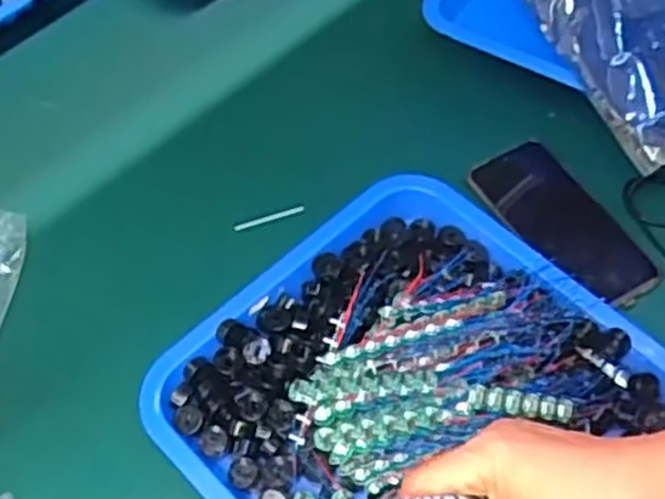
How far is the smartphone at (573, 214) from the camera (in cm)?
65.1
